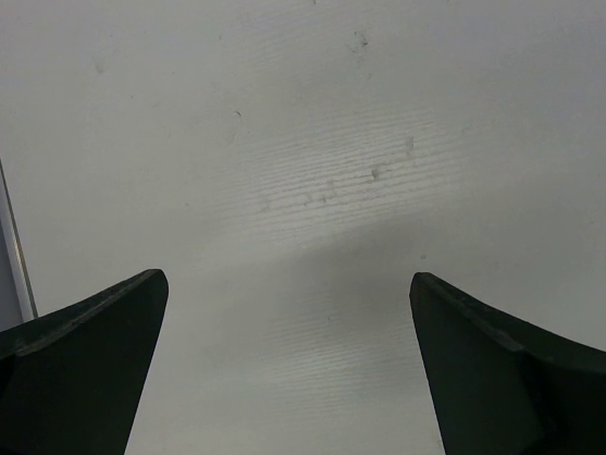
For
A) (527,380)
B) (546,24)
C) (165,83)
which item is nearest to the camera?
(527,380)

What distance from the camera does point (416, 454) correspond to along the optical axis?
0.925ft

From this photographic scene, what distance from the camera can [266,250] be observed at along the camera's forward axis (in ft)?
0.97

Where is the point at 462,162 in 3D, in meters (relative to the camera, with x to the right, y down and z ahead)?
(0.101, -0.041, 0.269)

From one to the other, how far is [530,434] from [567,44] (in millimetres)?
265

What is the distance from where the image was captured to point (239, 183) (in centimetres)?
29.6

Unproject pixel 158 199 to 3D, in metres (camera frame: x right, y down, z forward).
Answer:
(-0.105, -0.020, 0.307)

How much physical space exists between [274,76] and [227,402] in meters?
0.23

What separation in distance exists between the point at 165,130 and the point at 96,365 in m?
0.23

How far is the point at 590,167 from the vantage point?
25.6cm

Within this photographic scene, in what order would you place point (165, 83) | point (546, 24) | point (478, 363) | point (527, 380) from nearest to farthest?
point (527, 380), point (478, 363), point (546, 24), point (165, 83)

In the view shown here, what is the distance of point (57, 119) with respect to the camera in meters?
0.32

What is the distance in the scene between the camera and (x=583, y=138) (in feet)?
0.84

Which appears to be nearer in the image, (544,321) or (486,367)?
(486,367)

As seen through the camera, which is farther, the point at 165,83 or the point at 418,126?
the point at 165,83

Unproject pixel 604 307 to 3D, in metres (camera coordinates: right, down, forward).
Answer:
(0.186, 0.049, 0.258)

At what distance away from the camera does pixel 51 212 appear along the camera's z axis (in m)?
0.32

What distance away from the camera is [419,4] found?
0.886 ft

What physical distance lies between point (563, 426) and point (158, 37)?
0.32 meters

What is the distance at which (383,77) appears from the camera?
27.6 cm

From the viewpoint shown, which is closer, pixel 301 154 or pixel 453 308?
pixel 453 308

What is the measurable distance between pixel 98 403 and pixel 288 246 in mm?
195

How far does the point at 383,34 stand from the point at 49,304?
12.39 inches
